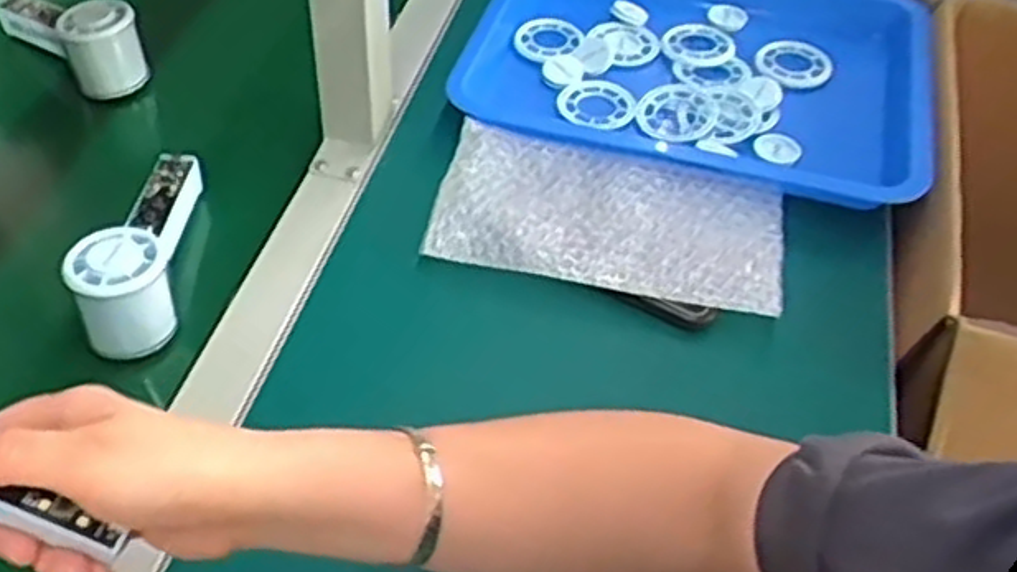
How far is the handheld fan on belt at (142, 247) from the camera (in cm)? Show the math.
Opposite edges: (163, 153), (125, 360)
True size ≈ 13.2 cm
Size in the image = √((163 − 125)² + (360 − 153)²) = 210 px
Focal length ≈ 980 px
Distance from the camera = focal length × true size ÷ size in the image = 980 × 13.2 ÷ 210 = 61.6 cm
